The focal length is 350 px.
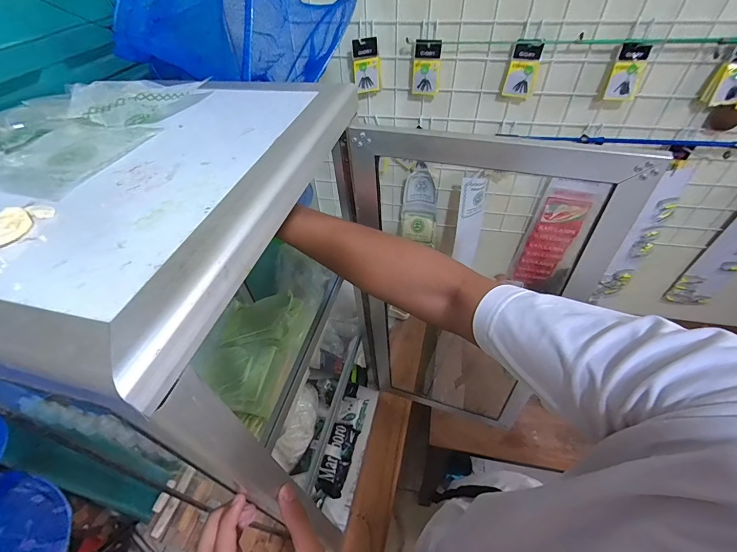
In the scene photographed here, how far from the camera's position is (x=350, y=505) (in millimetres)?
676

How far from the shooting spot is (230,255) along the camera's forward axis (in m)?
0.212

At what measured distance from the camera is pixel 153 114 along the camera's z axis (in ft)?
1.126

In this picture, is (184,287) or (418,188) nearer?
(184,287)

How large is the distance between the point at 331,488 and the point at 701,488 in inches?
23.58

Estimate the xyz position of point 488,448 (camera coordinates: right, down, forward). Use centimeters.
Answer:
(29.4, 42.3, 86.1)

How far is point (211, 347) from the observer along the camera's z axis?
2.071 feet

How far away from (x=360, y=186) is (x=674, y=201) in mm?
753

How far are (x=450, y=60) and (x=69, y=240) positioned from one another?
2.268ft

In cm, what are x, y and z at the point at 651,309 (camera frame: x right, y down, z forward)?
(79.7, 9.3, 99.2)

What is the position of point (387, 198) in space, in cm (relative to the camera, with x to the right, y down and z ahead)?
(5.0, -20.7, 93.9)

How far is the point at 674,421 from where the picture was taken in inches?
8.48

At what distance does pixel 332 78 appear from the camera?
2.386ft

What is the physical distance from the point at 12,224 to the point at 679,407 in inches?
17.15

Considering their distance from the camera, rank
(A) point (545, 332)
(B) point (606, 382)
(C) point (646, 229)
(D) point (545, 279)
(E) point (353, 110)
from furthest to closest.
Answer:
(D) point (545, 279) > (C) point (646, 229) > (E) point (353, 110) > (A) point (545, 332) > (B) point (606, 382)

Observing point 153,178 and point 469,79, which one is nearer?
point 153,178

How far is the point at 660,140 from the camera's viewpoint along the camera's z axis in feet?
2.231

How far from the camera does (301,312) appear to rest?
634 mm

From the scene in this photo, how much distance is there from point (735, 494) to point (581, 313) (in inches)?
5.57

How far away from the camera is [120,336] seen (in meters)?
0.167

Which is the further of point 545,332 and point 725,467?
point 545,332

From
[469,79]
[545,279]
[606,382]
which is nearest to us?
[606,382]

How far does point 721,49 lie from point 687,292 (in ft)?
2.036
